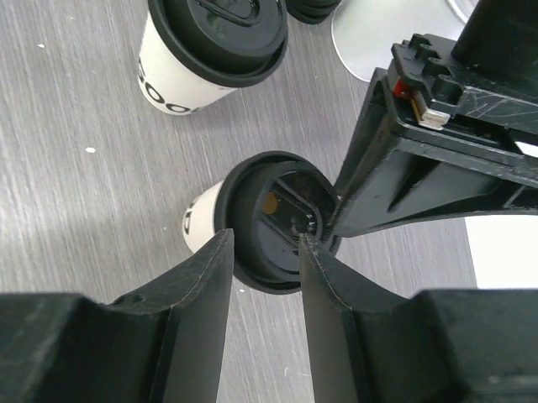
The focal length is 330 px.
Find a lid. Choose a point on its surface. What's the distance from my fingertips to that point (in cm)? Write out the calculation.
Where the fingertips would meet: pixel (264, 240), depth ≈ 14.9 cm
Lid: pixel (234, 35), depth ≈ 18.2 cm
Ahead = object depth - fingertip depth = 18.2 - 14.9 = 3.3 cm
Right of the fingertips ≈ -1.7 cm
Down from the fingertips ≈ -11.0 cm
Distance = √(ahead² + right² + down²) = √(3.3² + (-1.7)² + (-11.0)²) = 11.6 cm
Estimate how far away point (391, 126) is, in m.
0.13
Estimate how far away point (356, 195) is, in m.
0.16
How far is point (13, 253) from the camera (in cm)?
21.6
